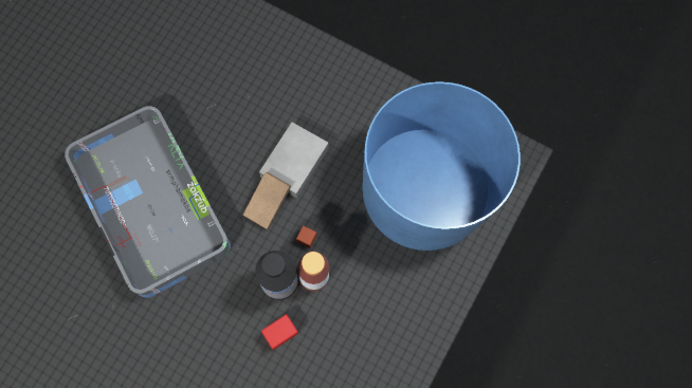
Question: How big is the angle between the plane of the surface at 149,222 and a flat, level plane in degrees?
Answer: 0 degrees

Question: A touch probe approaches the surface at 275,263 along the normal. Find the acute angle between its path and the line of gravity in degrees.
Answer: 0 degrees

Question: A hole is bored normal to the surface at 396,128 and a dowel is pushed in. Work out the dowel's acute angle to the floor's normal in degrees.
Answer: 87 degrees

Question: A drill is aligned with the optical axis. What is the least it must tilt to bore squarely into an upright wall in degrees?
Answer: 74 degrees

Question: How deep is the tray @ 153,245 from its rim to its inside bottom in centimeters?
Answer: 4 cm

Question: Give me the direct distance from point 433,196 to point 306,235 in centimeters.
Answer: 20 cm

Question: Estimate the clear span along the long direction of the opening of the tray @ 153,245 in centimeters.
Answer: 25 cm

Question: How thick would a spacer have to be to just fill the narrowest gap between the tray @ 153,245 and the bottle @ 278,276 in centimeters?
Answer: 6 cm

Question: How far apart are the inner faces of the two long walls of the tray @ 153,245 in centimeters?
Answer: 15 cm

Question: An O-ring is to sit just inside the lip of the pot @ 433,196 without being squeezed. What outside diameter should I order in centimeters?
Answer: 20 cm

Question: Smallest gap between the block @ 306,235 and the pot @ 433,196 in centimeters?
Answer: 8 cm

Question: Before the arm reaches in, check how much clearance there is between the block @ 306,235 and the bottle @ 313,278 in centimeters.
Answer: 2 cm

